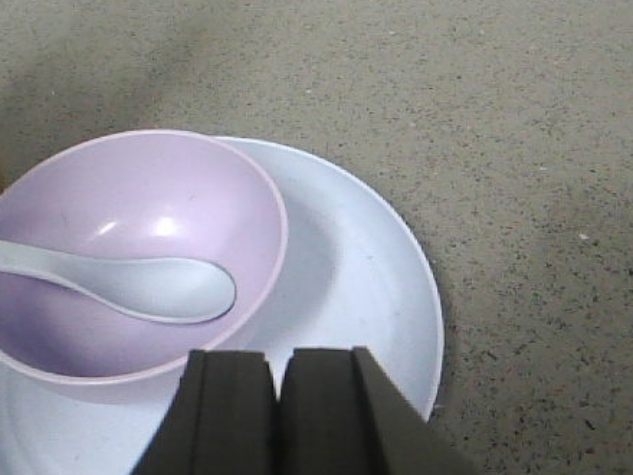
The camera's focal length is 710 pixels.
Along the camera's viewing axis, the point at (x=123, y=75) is 464 millimeters out.
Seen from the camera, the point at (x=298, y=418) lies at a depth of 98 millimeters.
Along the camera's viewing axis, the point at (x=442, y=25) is 491 millimeters out.
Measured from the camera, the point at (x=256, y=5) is 516 millimeters away.
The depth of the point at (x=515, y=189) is 391 millimeters.
